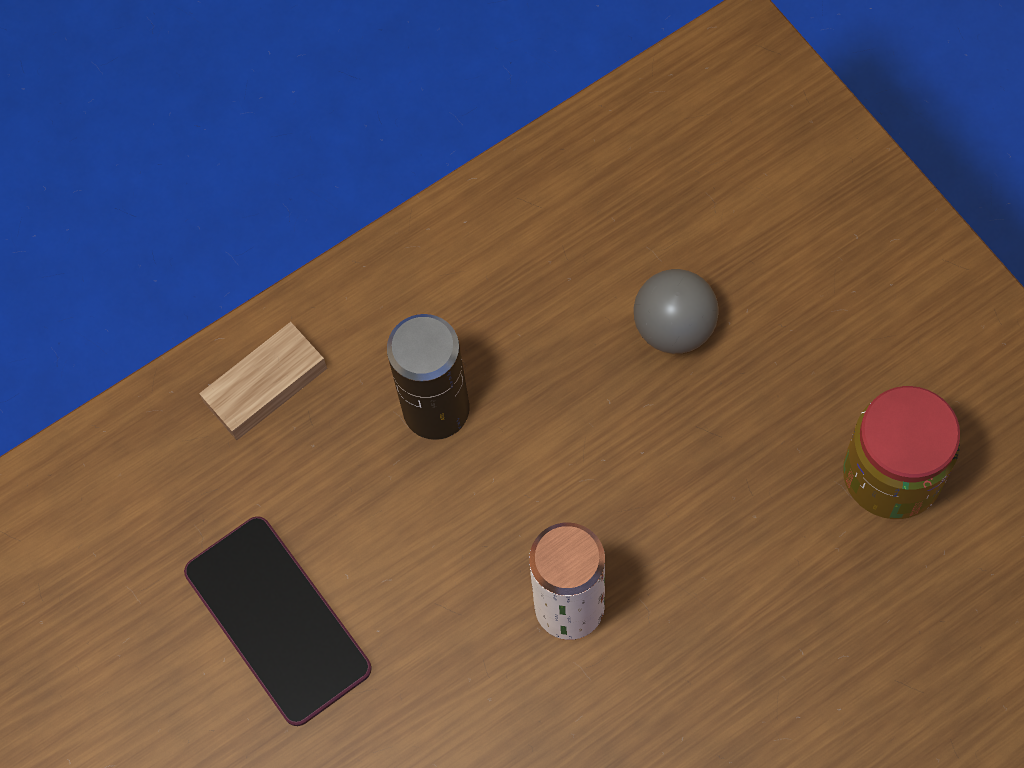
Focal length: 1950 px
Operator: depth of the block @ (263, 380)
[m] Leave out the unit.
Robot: 1.54
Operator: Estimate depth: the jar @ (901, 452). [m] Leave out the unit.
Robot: 1.41
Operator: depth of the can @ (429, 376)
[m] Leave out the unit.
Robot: 1.41
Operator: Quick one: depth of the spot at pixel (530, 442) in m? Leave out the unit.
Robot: 1.53
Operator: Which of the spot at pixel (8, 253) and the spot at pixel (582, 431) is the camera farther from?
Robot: spot at pixel (8, 253)
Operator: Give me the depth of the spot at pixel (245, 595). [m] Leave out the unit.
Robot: 1.49
